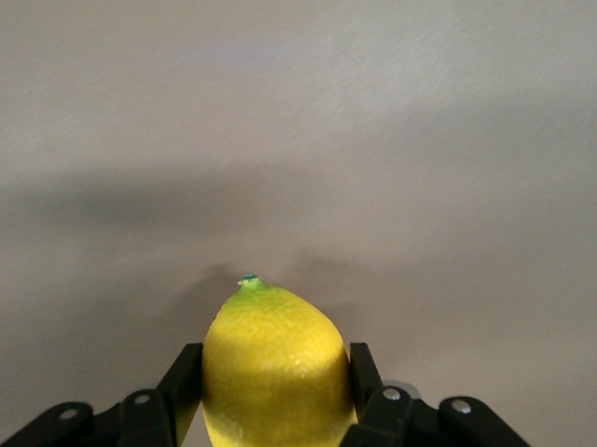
(1) Where along the depth axis is the lemon at (273, 368), counting from the camera, in centimetres? Number only.
Solution: 12.8
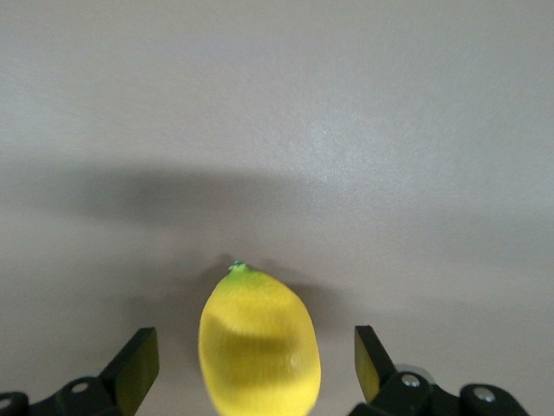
(2) Where along the depth axis is the lemon at (258, 347), counting from the camera, in centimetres? Number only.
Solution: 14.9
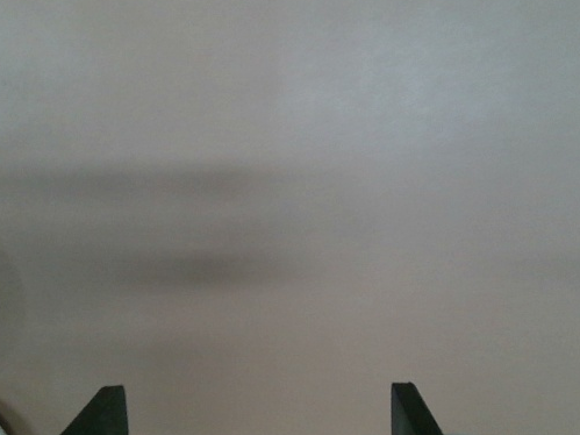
(3) Where along the depth axis is the surface at (298, 11), counting from the camera, in centimetres? Number only.
Solution: 44.0
